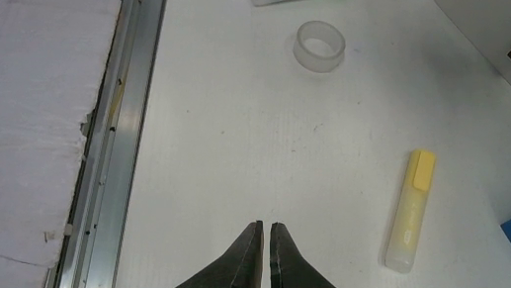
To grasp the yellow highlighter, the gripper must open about 2 cm.
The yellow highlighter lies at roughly 34 cm from the camera.
